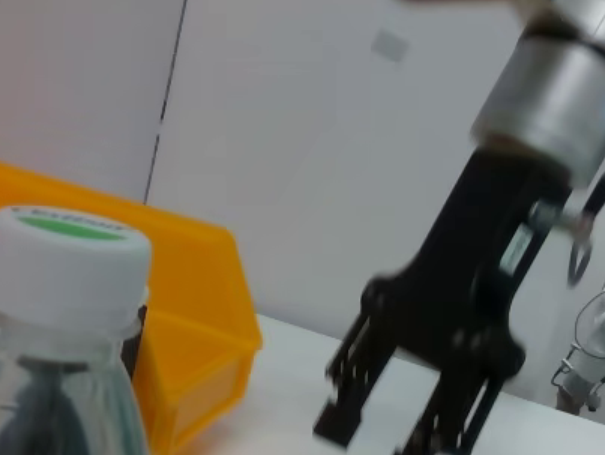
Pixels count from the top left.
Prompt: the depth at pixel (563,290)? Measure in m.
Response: Looks like 0.785 m.

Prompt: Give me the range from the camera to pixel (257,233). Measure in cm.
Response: The camera is 85.2 cm from pixel (257,233).

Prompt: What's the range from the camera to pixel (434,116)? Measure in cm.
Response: 79.8 cm from the camera.

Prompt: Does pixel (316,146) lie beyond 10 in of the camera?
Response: yes

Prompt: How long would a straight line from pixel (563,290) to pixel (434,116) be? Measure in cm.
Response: I'd say 18.7 cm.

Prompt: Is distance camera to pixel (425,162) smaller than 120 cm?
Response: yes

